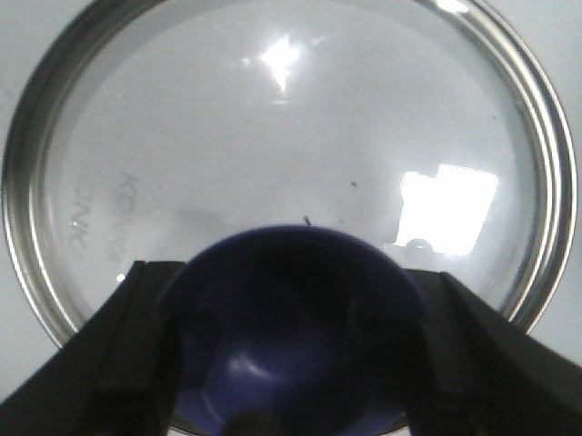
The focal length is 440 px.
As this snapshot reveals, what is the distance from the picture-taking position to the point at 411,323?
0.304 ft

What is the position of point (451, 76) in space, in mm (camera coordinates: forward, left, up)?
(132, -47, 36)

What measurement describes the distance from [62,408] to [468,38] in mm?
128

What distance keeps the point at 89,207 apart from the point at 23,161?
0.02 metres

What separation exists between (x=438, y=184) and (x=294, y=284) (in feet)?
0.23

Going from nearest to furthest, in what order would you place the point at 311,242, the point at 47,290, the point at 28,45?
the point at 311,242, the point at 28,45, the point at 47,290

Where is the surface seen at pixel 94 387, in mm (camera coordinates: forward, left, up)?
(72, 32, -30)

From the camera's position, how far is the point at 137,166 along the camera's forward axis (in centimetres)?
14.2

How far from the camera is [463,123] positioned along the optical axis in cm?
13.7

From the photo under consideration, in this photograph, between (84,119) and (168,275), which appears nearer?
(168,275)

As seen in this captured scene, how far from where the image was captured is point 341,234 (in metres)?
0.09

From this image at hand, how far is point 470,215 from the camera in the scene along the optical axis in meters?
0.15

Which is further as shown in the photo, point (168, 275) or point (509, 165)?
point (509, 165)

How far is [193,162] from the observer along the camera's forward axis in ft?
0.46

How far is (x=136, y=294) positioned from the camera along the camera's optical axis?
94 millimetres

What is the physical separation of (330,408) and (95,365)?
0.164 ft

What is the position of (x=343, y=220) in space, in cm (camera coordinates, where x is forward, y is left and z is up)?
(14.8, -1.7, -0.7)

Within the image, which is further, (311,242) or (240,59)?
(240,59)

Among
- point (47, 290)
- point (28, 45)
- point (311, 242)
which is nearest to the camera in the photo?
point (311, 242)

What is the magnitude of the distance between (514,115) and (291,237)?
89 mm

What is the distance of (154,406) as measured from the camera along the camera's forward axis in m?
0.08

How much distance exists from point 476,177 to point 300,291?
77 mm

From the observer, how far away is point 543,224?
0.15m
